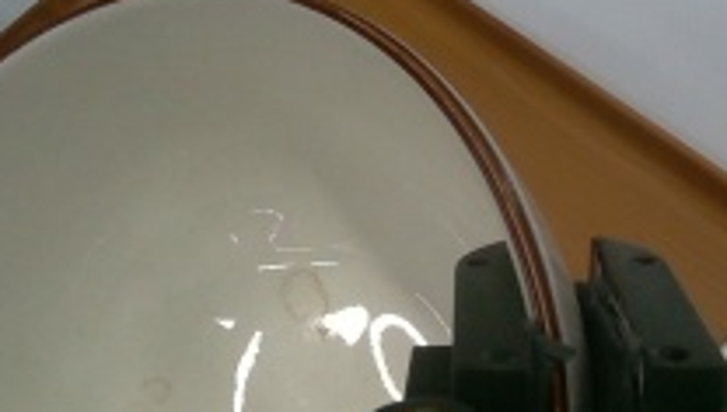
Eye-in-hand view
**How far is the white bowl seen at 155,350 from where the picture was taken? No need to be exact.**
Approximately 19 cm

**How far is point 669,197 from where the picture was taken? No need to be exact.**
Approximately 21 cm

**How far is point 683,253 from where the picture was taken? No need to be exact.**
Approximately 20 cm

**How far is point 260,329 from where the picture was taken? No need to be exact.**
Approximately 18 cm

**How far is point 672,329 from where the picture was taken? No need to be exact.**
Approximately 8 cm

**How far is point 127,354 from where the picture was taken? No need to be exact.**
Approximately 19 cm

